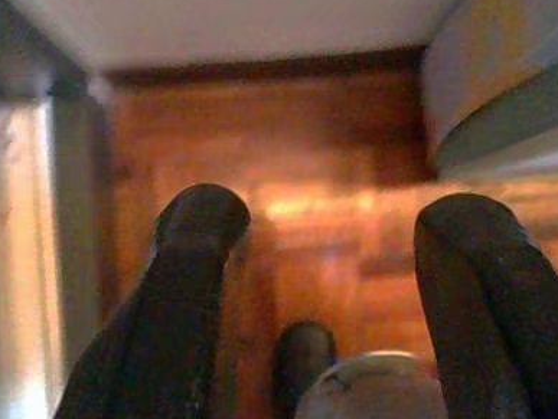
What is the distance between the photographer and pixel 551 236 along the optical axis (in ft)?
2.199

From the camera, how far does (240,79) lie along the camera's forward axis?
0.658 m

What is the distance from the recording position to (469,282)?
0.077 metres

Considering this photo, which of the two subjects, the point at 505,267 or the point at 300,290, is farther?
the point at 300,290

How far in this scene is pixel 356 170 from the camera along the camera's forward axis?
66.7 cm

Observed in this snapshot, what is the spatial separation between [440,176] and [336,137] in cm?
12.5

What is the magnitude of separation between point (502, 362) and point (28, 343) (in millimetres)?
549

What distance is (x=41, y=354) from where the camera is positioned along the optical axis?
54.5 cm

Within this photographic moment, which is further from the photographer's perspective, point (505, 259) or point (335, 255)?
point (335, 255)

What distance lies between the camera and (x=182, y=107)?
2.197 ft

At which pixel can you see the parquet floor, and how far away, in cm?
[316,174], 66.8 cm

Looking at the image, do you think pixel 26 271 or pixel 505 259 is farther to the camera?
pixel 26 271

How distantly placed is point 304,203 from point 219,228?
584 millimetres

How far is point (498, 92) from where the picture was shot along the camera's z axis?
411 millimetres

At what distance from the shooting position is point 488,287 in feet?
0.237

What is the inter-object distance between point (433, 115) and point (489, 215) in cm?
54.2

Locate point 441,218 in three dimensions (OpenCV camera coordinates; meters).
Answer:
(0.027, 0.001, 0.095)

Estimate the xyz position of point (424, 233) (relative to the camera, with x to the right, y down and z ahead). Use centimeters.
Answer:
(2.6, 0.4, 10.2)
